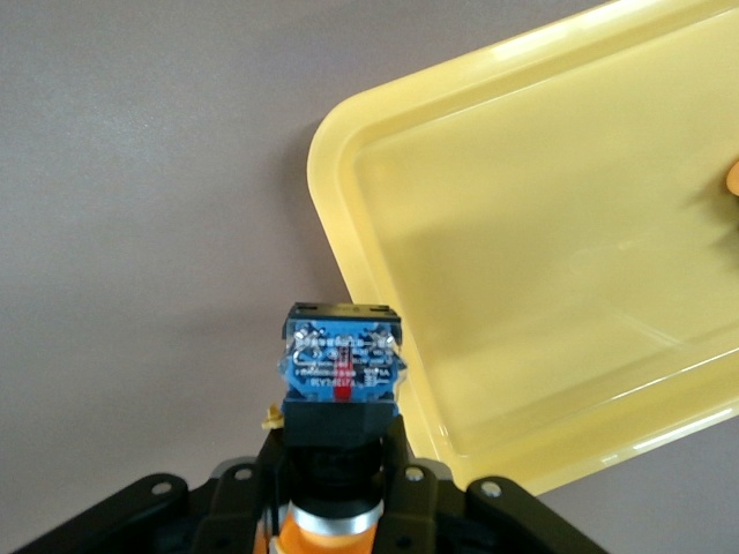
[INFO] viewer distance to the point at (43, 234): 217 millimeters
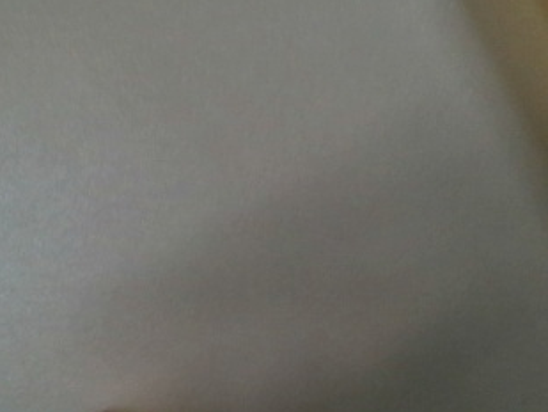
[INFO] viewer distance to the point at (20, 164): 221 millimeters
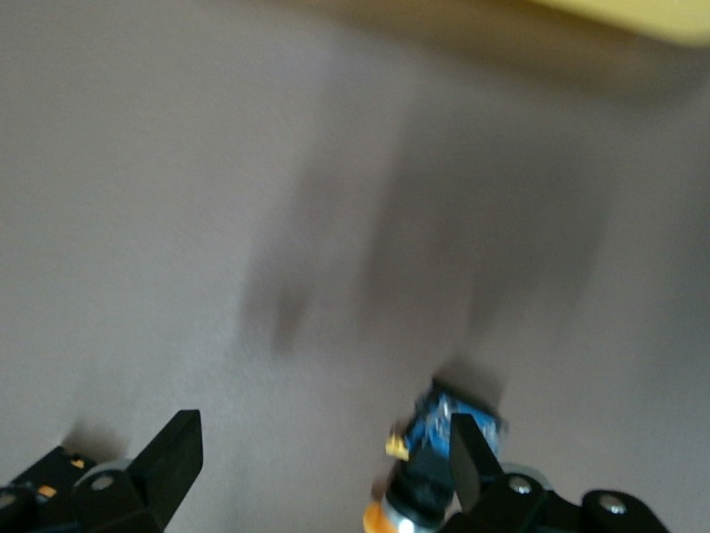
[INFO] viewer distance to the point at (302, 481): 215 millimeters
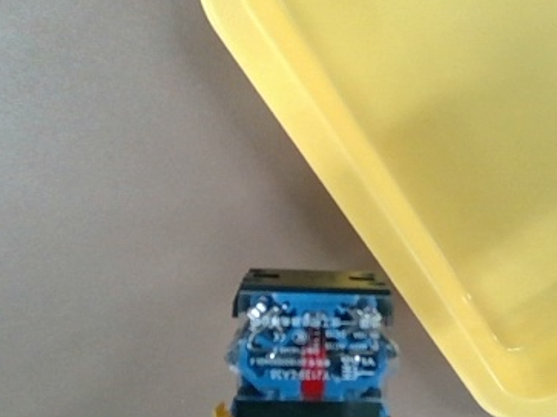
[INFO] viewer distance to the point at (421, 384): 259 millimeters
